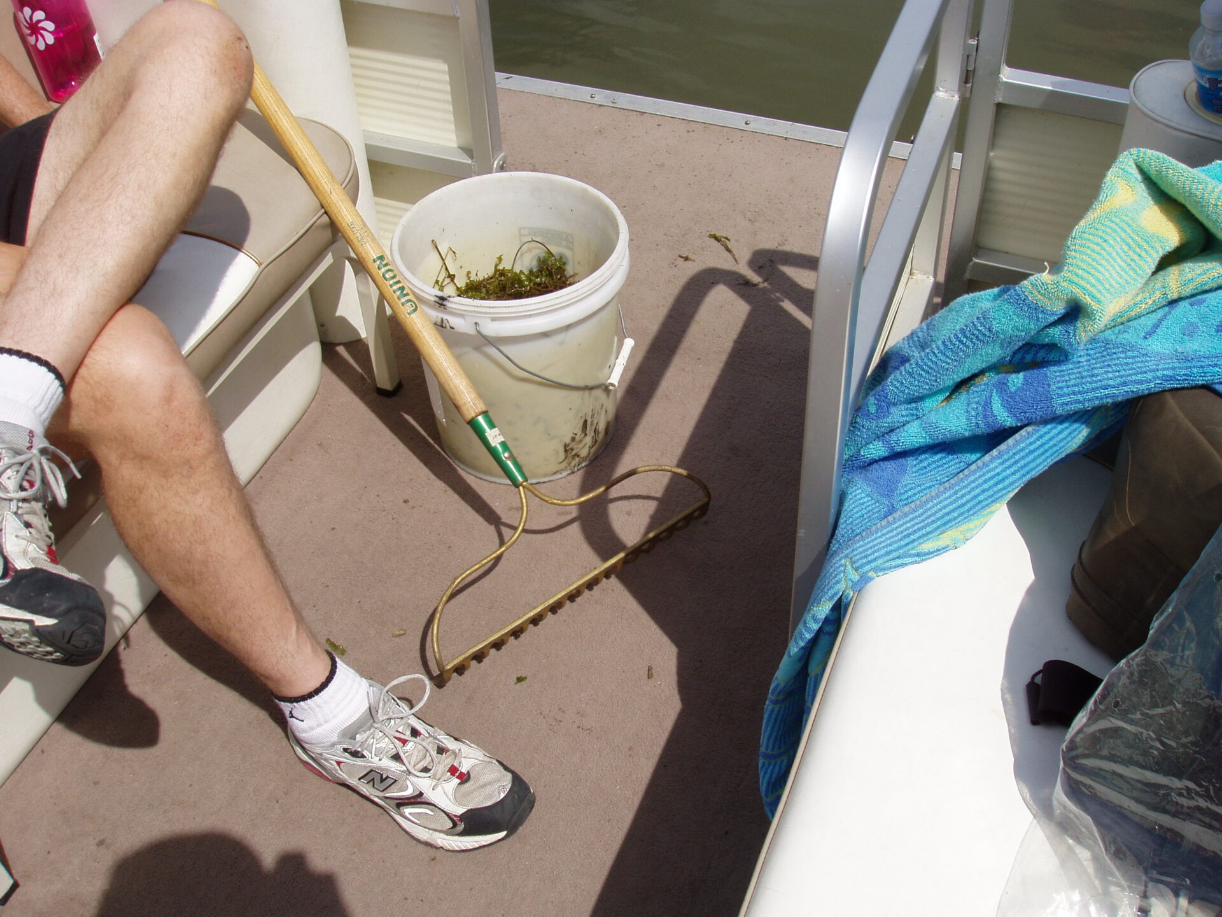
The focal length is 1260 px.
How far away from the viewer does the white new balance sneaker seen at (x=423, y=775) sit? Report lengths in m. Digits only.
1.39
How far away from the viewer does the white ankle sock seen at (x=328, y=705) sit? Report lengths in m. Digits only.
1.36
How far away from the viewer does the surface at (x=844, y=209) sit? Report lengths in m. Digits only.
1.00
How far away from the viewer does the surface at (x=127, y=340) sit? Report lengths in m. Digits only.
1.25
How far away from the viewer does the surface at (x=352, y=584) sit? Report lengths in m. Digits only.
1.64
